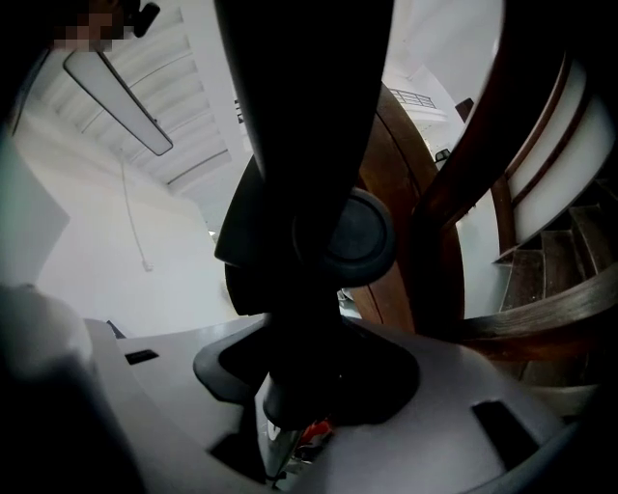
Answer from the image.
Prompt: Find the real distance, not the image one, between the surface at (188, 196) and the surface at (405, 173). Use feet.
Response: 10.6

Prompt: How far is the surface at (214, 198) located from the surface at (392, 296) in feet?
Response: 12.1

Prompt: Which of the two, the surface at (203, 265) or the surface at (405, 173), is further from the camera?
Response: surface at (203, 265)

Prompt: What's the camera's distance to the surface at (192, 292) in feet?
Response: 4.6

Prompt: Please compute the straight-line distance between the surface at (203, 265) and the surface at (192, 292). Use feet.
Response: 2.1

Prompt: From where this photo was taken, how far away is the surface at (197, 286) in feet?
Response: 5.1

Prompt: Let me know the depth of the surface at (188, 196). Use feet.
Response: 7.2

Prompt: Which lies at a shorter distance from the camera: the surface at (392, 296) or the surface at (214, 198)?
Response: surface at (392, 296)

